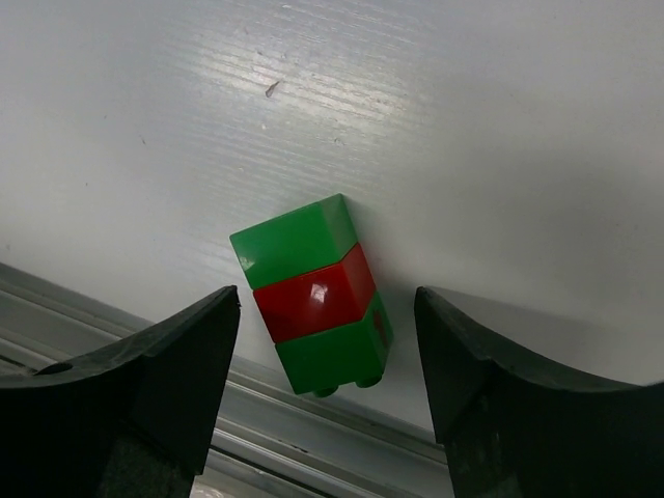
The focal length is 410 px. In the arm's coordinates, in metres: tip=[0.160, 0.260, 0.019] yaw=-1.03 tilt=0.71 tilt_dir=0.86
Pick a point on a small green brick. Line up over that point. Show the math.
Small green brick: pixel (307, 239)
Where the gripper would land: (325, 298)
Error right in the picture ≈ 0.002 m
Error up in the picture ≈ 0.026 m
Picture right, in the arm's axes = (cos(yaw), sin(yaw)) = (cos(-1.03), sin(-1.03)) = (0.515, -0.857)
Picture up, in the arm's axes = (-sin(yaw), cos(yaw)) = (0.857, 0.515)
Move = error right × picture right + error up × picture up = 0.002 × (0.515, -0.857) + 0.026 × (0.857, 0.515) = (0.023, 0.012) m
New position = tip + move = (0.160, 0.260) + (0.023, 0.012) = (0.183, 0.272) m
Distance to move = √(0.023² + 0.012²) = 0.026 m
Already lined up (within 0.02 m)? 0.026 ≥ 0.02, so no
